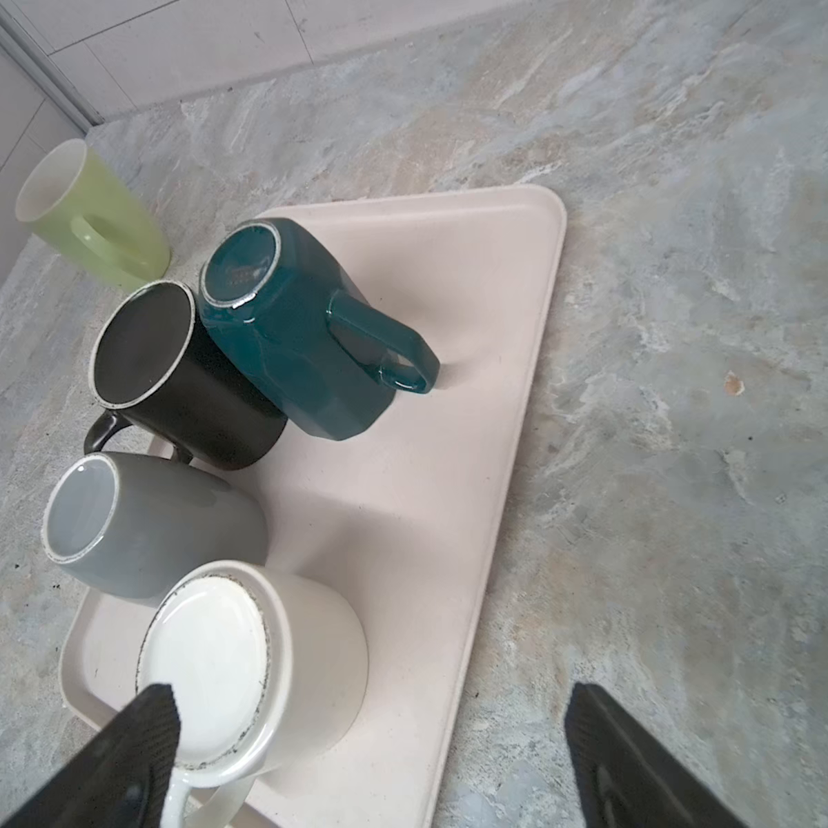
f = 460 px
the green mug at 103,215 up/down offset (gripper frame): 0.07 m up
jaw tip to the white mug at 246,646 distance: 0.11 m
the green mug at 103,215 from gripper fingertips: 0.44 m
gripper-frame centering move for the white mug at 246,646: 0.05 m to the left, then 0.07 m down
